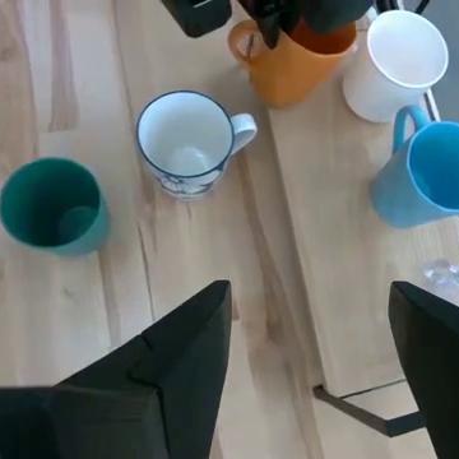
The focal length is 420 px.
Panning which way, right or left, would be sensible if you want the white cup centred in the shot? Right
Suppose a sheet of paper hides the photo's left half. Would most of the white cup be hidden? No
